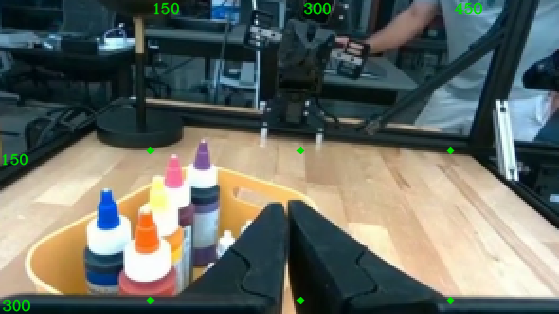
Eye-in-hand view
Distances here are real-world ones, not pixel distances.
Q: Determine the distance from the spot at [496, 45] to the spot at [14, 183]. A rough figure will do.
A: 78 cm
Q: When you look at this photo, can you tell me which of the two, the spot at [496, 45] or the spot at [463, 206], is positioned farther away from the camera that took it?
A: the spot at [496, 45]
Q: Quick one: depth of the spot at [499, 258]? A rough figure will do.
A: 44 cm
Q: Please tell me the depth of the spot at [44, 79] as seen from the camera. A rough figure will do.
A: 326 cm
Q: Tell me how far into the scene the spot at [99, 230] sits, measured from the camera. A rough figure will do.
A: 22 cm
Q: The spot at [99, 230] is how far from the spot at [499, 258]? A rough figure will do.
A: 42 cm
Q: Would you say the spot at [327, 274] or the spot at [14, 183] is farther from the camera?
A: the spot at [14, 183]
